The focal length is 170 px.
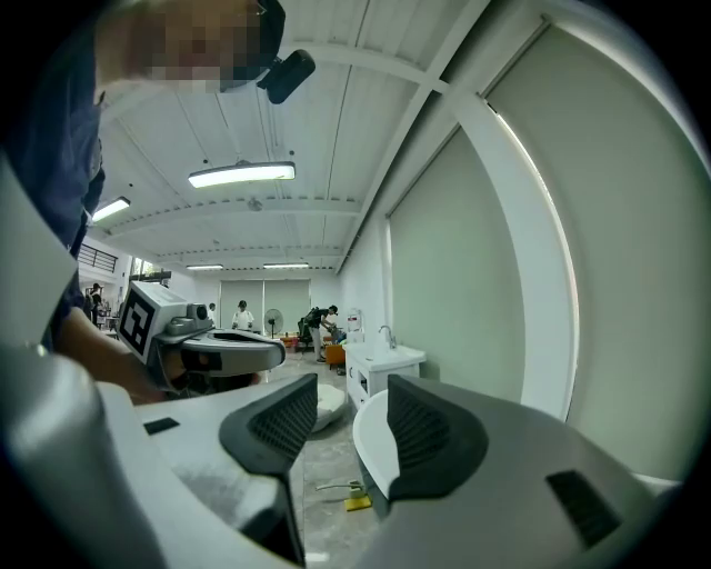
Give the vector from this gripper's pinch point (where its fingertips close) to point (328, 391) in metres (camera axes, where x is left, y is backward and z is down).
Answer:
(0.321, -1.695, 1.174)

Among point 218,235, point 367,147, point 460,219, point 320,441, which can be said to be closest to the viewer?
point 460,219

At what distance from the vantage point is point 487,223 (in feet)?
2.763

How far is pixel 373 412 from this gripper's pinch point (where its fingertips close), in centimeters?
91.8

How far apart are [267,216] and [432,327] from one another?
2.945 m

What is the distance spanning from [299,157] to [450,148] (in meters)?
1.513

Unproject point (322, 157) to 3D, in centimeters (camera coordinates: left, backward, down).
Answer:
(36.8, -156.8, -145.8)

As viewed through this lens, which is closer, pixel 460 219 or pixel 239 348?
pixel 239 348

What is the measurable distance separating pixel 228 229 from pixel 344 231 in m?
2.361

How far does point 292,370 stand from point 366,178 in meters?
3.766

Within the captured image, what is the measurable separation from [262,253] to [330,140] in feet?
10.548

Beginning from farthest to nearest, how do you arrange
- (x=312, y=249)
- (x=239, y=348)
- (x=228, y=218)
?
(x=312, y=249), (x=228, y=218), (x=239, y=348)

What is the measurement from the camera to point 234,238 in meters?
3.096

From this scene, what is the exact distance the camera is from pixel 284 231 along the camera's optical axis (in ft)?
10.398

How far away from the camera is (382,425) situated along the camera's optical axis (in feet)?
2.455

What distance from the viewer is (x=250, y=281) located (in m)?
4.194

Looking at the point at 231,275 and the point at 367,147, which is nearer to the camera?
the point at 367,147

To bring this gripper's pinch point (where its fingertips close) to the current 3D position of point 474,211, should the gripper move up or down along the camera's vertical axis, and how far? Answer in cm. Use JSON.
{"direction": "up", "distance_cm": 56.4}

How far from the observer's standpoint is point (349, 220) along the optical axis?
297.6 cm

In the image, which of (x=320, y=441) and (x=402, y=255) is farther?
(x=402, y=255)

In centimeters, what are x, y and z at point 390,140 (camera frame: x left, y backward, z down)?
(-35.7, -138.9, -153.2)

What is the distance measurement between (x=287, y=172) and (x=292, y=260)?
287.2 cm

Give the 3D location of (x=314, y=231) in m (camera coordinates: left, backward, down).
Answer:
(0.842, -3.296, -1.168)

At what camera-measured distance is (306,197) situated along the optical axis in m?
2.229

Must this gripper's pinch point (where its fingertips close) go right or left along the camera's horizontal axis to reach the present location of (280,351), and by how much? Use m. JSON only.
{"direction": "left", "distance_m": 0.073}

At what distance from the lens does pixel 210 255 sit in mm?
3482

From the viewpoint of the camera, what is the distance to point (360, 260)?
123.80 inches
